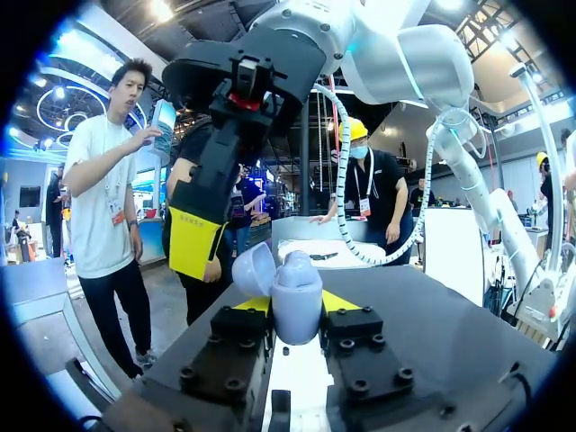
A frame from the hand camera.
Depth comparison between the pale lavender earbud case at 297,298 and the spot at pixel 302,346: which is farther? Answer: The spot at pixel 302,346.
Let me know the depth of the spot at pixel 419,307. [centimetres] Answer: Approximately 34.8 cm.
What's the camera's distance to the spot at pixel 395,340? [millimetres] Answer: Approximately 252 mm.
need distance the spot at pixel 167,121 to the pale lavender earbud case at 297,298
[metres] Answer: Approximately 4.061 m.
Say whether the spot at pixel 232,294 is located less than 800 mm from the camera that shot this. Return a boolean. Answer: True
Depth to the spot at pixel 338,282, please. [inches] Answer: Approximately 22.5 in.
